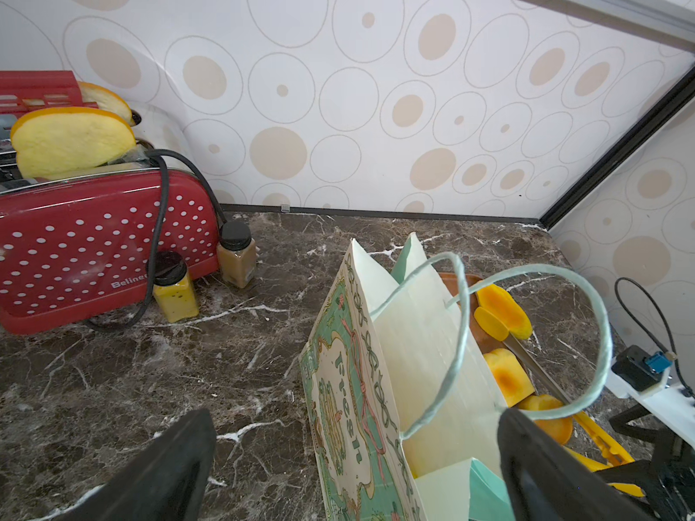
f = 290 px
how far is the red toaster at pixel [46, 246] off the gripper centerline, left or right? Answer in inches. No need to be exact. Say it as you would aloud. Left: twelve inches.
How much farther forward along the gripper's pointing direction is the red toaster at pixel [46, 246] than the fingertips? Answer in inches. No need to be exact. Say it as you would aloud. Eight inches.
